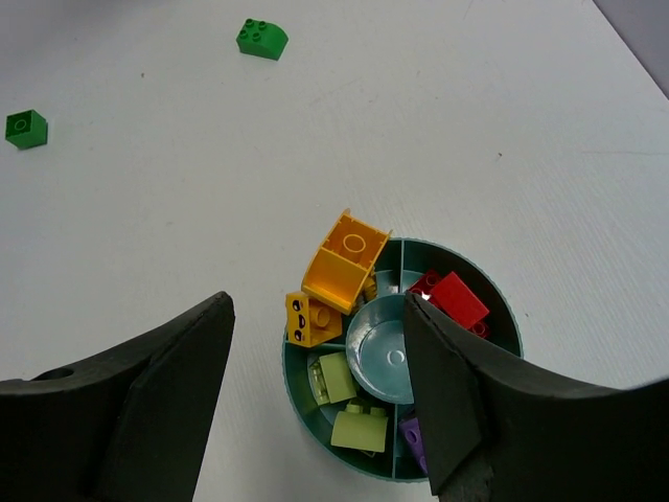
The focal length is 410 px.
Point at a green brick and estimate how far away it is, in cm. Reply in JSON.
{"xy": [26, 128], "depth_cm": 44.8}
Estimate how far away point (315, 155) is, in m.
0.41
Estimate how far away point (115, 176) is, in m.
0.44
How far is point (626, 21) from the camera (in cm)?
40.7
